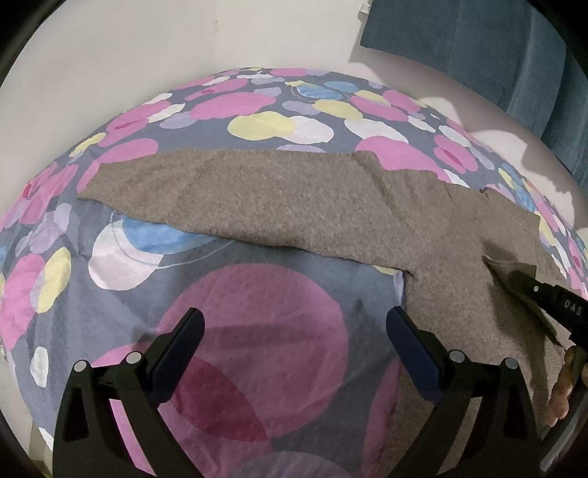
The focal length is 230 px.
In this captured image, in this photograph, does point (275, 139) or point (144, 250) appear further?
point (275, 139)

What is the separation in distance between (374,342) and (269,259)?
3.71 inches

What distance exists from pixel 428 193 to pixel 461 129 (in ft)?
1.778

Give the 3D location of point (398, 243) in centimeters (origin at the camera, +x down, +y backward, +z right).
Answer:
(-0.2, -18.1, 9.0)

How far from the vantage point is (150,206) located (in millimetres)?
185

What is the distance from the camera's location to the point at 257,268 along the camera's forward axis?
0.518ft

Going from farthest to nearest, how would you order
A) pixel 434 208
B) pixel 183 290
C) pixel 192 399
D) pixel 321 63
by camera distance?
pixel 321 63
pixel 434 208
pixel 183 290
pixel 192 399

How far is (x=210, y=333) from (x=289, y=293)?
0.058 meters

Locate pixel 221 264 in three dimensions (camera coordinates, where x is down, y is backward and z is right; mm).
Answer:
(13, -157, -54)

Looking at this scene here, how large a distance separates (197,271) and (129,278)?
0.198 feet

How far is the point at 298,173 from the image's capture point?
0.229 metres

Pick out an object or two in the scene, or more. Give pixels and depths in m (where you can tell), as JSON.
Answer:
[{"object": "blue cloth", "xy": [478, 44]}, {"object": "pale wall", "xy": [184, 37]}, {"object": "grey-brown knitted sweater", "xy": [294, 206], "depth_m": 0.198}]

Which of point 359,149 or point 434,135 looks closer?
point 359,149

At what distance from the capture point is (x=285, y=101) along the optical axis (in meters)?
0.380

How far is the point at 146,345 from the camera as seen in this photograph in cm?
11.0

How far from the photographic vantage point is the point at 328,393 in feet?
0.352

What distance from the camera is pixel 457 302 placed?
0.147 m

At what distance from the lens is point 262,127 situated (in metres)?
0.300
